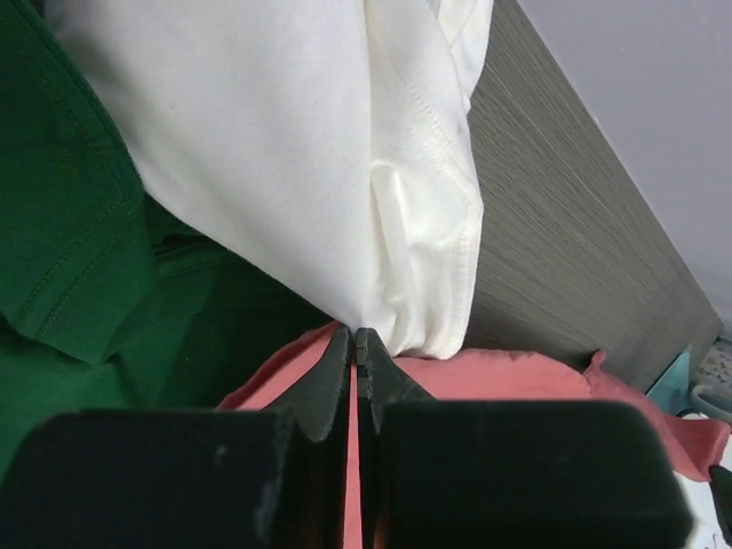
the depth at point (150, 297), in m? Roughly 0.200m.
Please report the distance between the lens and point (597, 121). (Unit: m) It's roughly 0.356m from the lens.
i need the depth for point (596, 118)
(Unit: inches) The depth is 13.9in.
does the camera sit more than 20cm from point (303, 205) No.
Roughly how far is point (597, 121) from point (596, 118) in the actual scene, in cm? Close to 0.4cm.
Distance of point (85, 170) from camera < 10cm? No.
